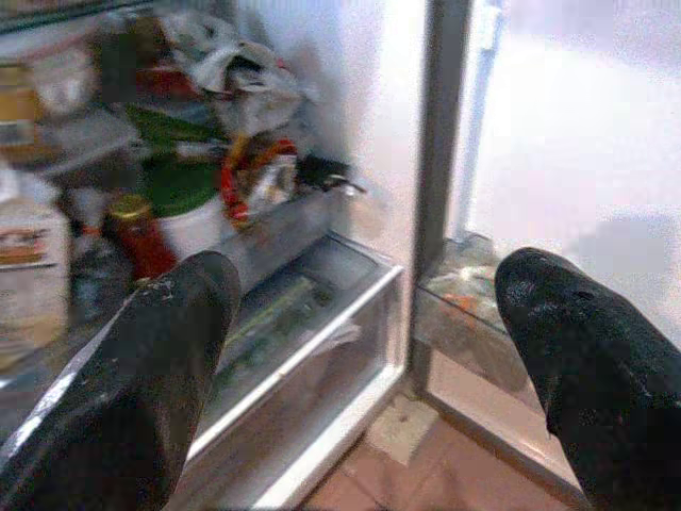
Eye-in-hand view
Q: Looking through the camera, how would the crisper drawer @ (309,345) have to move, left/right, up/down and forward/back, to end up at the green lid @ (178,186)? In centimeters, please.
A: 14.1 cm left; 19.1 cm up; 6.6 cm back.
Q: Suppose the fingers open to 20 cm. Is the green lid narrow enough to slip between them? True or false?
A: True.
